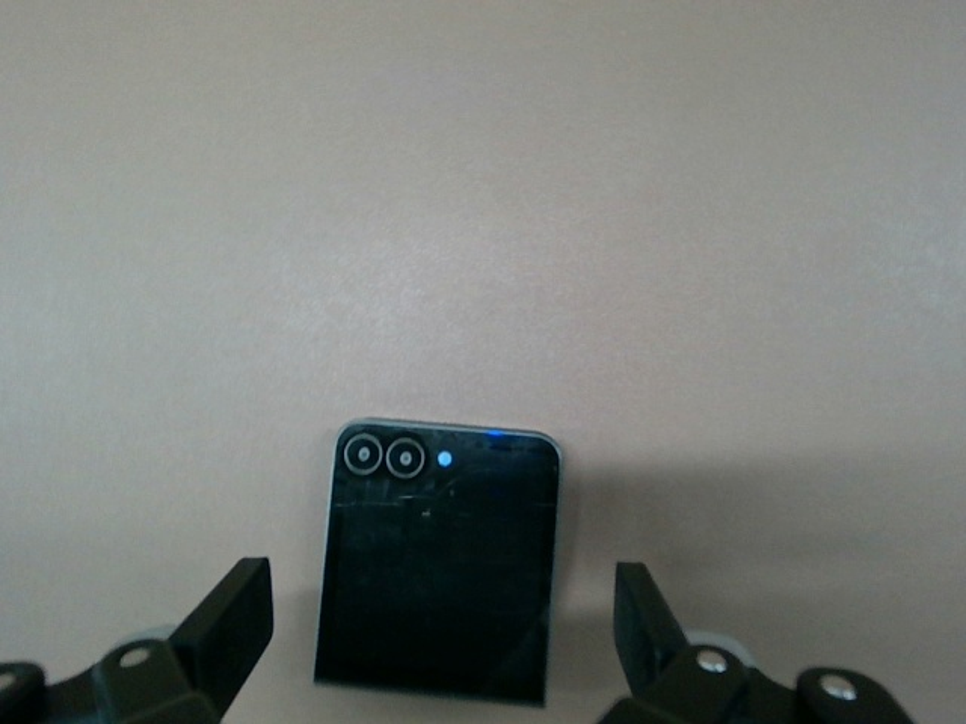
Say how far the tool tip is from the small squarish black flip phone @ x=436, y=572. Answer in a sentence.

The small squarish black flip phone @ x=436, y=572 sits 1.9 cm from the gripper's fingertips.

